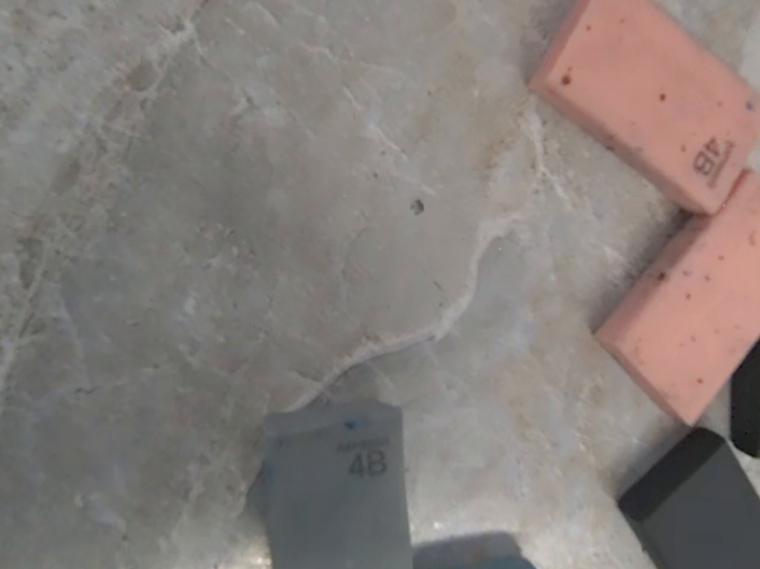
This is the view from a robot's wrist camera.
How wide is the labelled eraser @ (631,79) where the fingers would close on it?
25 millimeters.
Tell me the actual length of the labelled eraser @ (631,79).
45 millimeters.
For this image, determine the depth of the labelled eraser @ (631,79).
135 millimeters.
